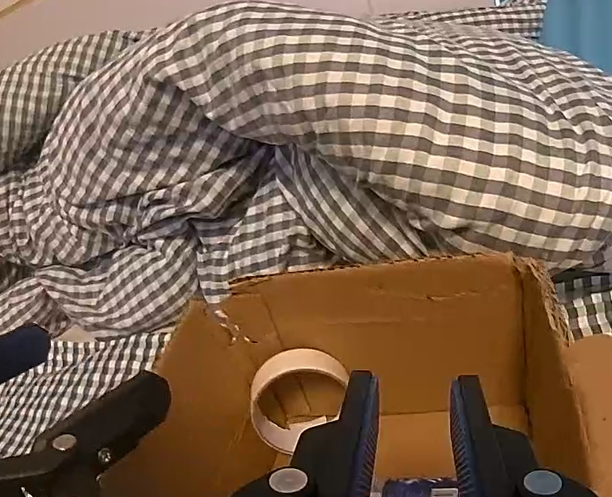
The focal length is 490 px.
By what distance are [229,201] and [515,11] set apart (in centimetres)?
63.5

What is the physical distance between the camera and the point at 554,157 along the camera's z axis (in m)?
0.297

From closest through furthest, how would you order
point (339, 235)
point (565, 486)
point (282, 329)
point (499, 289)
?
point (565, 486) → point (499, 289) → point (282, 329) → point (339, 235)

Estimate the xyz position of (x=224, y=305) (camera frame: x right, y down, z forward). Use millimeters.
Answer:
(-64, 43, 379)

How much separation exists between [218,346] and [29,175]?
0.480 meters

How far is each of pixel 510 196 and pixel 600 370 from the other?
0.139 m

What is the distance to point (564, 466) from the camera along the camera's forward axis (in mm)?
208

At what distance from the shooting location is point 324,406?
409 millimetres

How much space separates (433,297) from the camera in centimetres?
32.9

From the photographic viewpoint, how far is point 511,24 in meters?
0.767

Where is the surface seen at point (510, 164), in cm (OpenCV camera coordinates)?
(13.1, -5.6, 29.8)

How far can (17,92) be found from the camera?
1.930 ft

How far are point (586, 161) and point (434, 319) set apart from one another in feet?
0.509

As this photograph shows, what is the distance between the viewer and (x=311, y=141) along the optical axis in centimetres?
37.2

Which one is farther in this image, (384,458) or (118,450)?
(384,458)

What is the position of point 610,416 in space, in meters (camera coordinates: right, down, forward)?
(0.124, 0.072, 0.169)

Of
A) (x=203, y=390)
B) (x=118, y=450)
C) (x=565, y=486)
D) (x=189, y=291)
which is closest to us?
(x=565, y=486)

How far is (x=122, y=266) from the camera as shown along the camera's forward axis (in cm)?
60.7

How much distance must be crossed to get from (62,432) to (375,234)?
30.5cm

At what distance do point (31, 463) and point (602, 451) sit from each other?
20.0 centimetres

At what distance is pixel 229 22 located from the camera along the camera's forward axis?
39.9 centimetres

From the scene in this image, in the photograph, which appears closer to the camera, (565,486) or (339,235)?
(565,486)

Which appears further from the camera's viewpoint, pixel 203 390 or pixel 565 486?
pixel 203 390
